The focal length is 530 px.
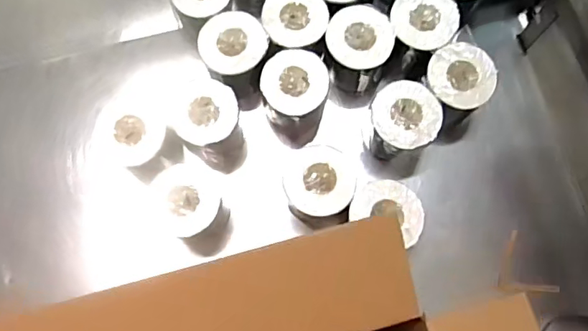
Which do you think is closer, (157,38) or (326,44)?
(326,44)

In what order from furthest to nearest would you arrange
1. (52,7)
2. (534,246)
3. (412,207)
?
(534,246)
(52,7)
(412,207)

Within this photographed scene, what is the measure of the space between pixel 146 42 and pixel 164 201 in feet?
1.041

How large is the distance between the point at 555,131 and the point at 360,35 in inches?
13.05

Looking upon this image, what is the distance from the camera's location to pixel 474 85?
0.703 meters

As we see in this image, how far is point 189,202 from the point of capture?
2.241 ft

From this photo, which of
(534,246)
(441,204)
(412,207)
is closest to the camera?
(412,207)

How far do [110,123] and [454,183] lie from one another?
49.2cm

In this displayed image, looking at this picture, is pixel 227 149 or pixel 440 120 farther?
pixel 227 149

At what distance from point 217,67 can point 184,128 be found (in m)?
0.095

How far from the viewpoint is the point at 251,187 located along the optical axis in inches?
32.34

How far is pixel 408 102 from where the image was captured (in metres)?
0.708

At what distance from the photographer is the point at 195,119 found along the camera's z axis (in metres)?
0.702

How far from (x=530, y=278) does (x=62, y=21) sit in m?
0.953

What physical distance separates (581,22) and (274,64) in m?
0.397

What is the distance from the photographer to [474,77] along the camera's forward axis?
0.705 m

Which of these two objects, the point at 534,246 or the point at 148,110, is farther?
the point at 534,246

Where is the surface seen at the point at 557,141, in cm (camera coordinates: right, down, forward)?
(39.1, -3.7, 78.9)

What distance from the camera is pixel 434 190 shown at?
782 mm

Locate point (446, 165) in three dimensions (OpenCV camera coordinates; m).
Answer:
(0.224, -0.001, 0.781)

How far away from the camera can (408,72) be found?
824 millimetres

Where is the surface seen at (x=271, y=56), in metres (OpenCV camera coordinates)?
(-0.032, -0.150, 0.719)

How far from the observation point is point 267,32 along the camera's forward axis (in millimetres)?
722
